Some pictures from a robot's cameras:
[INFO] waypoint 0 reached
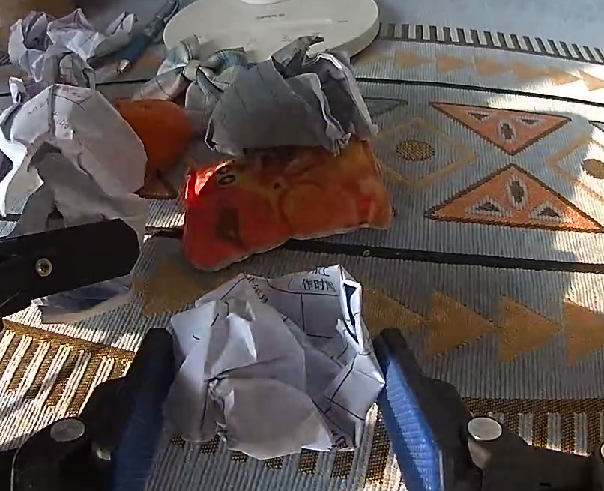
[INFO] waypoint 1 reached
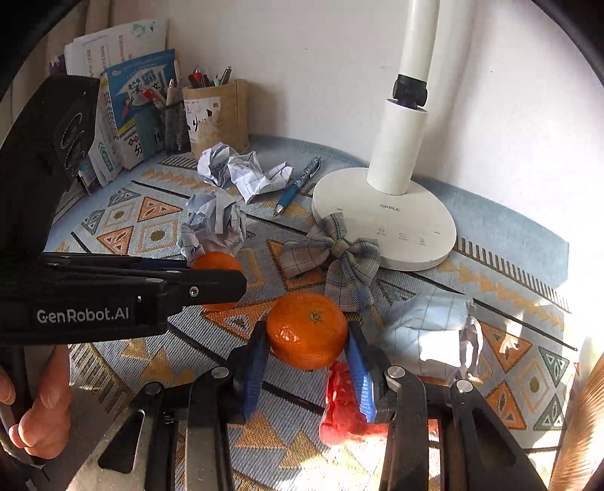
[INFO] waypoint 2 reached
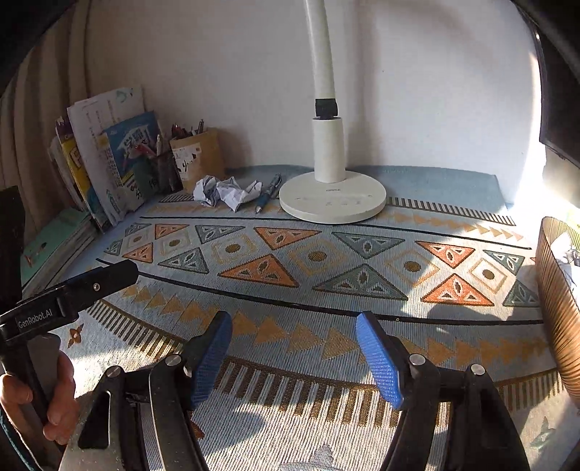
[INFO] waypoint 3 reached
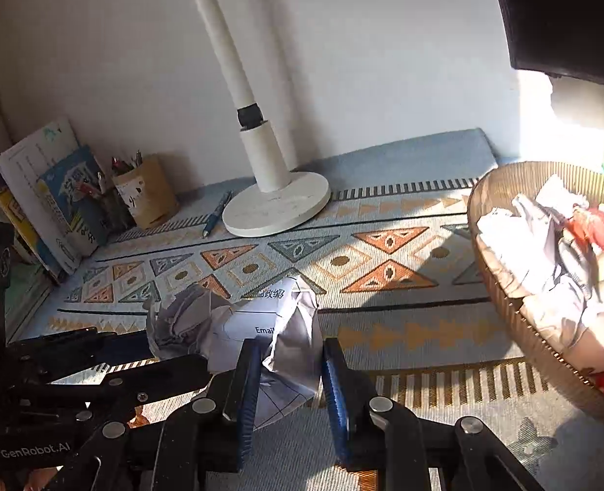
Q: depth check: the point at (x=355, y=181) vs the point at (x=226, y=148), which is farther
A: The point at (x=226, y=148) is farther.
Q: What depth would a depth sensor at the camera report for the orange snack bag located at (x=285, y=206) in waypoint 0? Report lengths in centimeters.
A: 17.6 centimetres, roughly.
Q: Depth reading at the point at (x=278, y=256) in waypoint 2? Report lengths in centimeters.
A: 23.7 centimetres from the camera.
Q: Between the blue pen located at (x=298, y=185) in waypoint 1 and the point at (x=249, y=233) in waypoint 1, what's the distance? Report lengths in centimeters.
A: Approximately 8.3 centimetres.
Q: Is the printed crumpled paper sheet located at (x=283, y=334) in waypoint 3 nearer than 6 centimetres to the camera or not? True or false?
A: false
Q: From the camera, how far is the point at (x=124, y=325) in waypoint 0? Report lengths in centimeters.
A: That's 16.6 centimetres.
